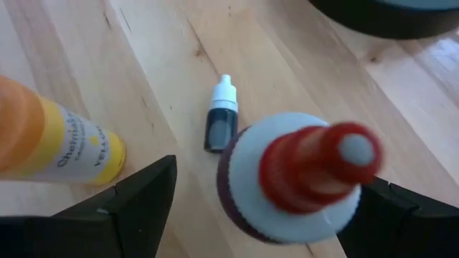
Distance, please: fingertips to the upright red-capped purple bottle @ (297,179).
2.8 in away.
